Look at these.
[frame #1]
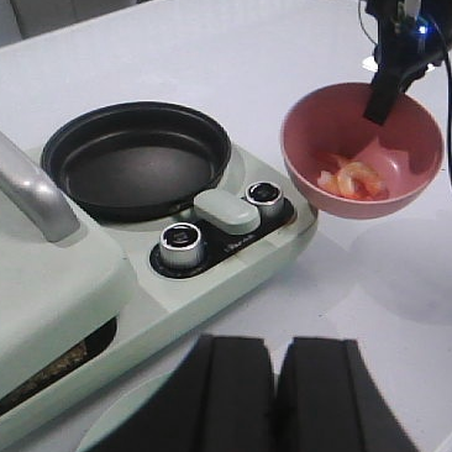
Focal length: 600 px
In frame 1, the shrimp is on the right.
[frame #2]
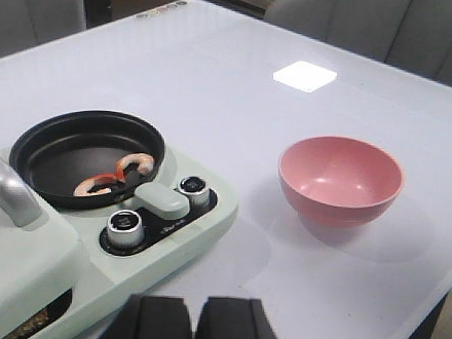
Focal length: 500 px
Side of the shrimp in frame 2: left.
